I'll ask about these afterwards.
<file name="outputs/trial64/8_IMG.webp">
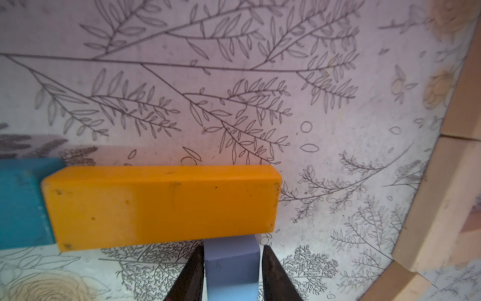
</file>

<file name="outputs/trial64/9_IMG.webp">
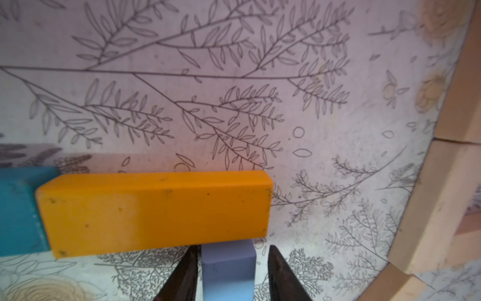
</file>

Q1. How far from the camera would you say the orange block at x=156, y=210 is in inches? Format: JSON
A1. {"answer_in": 2.7}

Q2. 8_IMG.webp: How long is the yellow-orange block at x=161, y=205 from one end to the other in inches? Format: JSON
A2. {"answer_in": 3.5}

